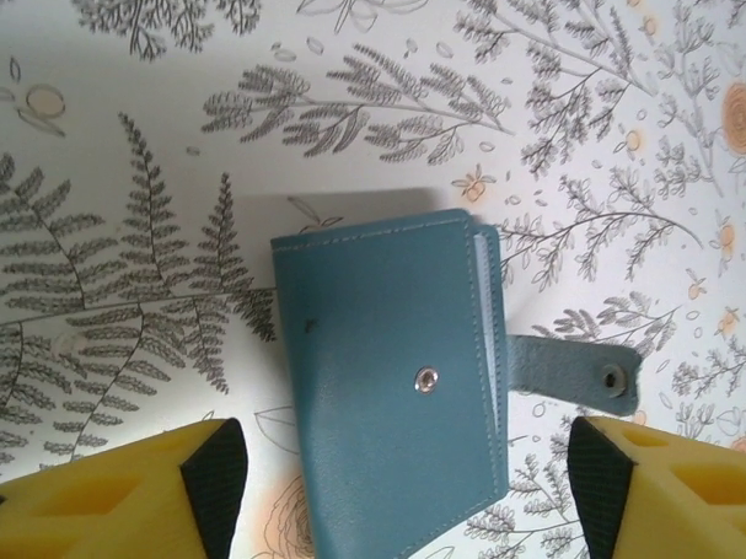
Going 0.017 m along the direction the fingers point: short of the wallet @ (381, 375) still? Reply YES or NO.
YES.
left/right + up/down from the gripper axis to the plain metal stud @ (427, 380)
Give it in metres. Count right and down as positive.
(0.007, 0.026)
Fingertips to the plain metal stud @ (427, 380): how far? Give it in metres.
0.057
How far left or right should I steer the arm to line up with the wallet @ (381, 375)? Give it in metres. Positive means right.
-0.007
